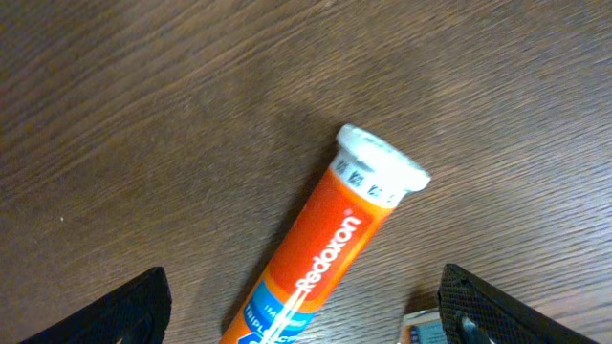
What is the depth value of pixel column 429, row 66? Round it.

0.12 m.

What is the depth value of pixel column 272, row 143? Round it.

0.14 m.

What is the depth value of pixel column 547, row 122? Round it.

0.11 m.

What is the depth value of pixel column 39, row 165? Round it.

0.17 m.

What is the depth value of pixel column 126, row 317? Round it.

0.07 m.

